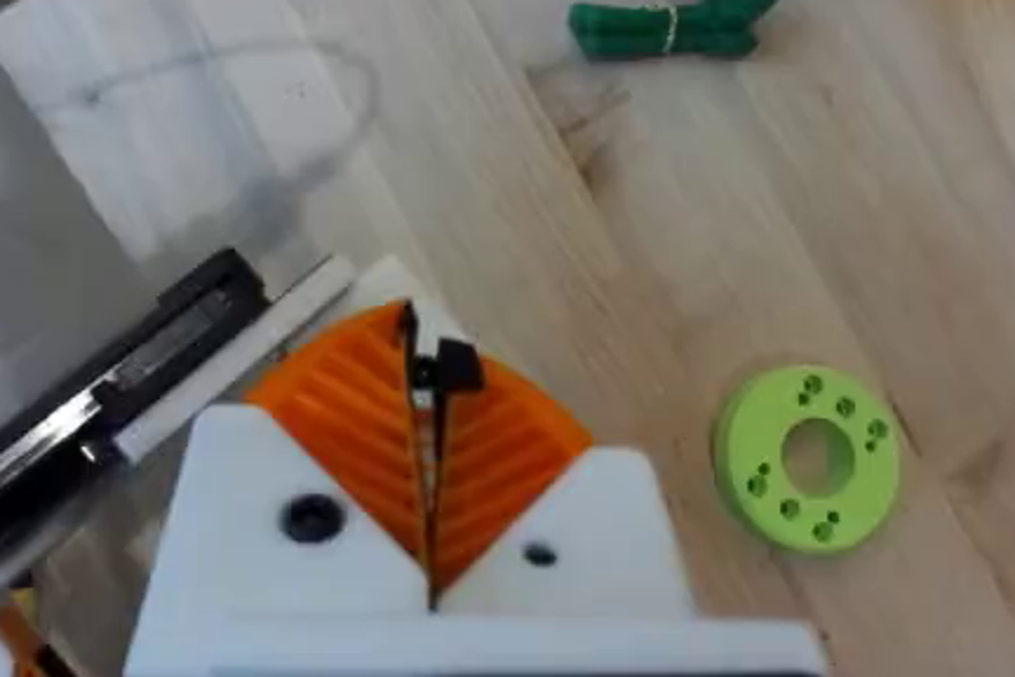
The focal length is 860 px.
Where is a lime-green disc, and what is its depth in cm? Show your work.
Pixel: (792, 396)
Edges: (807, 365), (807, 551)
Apparent size = 551 - 365 = 186 px
Physical size ≈ 8.7 cm
Distance = focal length × physical size / apparent size = 860 × 8.7 / 186 = 40.2 cm
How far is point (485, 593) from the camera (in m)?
0.132
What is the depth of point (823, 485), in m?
0.423
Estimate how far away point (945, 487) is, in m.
0.435
